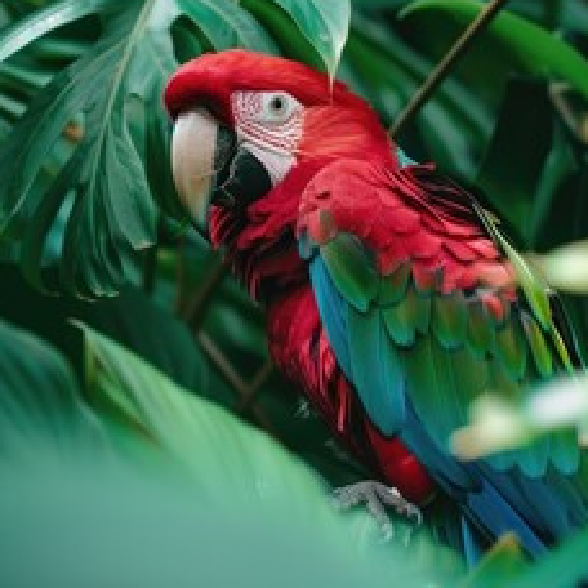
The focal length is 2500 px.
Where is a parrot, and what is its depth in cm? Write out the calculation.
Position in the image: (385, 297)
Edges: (194, 60), (571, 529)
Size in pixels = √((571 − 194)² + (529 − 60)²) = 602 px
True size ≈ 40.4 cm
Depth = focal length × true size / size in pixels = 2500 × 40.4 / 602 = 167.8 cm
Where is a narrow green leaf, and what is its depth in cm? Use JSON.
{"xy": [568, 70], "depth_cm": 184.2}
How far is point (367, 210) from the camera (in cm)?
167.0
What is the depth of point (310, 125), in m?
1.727
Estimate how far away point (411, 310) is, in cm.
166.9
